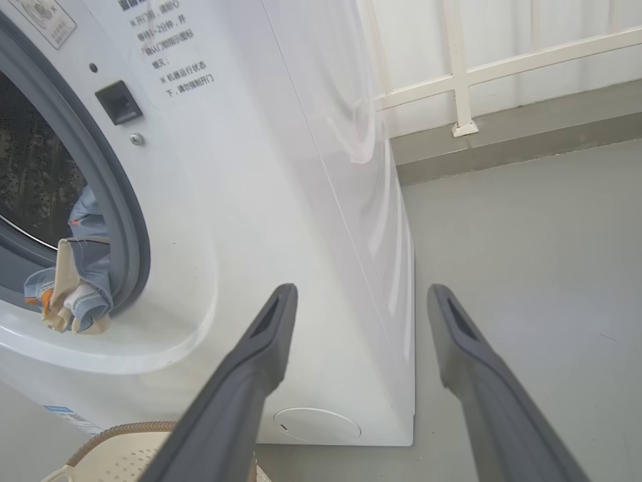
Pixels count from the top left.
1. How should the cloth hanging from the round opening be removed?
Grip the hanging fabric and pull it out slowly so it doesn't snag on the rim.
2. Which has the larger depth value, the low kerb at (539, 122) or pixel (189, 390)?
The low kerb at (539, 122)
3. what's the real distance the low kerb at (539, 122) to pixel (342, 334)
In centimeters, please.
83.2 centimetres
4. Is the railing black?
No, it's white
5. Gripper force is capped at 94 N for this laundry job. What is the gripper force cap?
94 N
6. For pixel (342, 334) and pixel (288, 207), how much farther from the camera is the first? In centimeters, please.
6.2 centimetres
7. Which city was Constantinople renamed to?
Istanbul
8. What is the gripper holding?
Nothing
